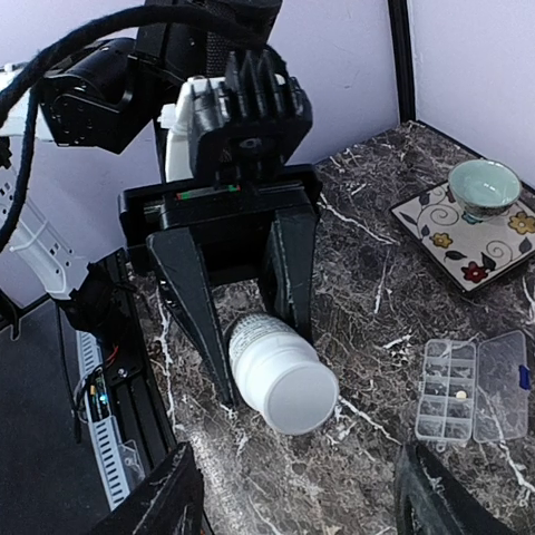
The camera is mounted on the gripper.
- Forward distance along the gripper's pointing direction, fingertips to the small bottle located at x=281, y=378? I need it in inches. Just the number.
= 1.2
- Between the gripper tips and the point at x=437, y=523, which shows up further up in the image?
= the gripper tips
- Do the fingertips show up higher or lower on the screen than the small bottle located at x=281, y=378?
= lower
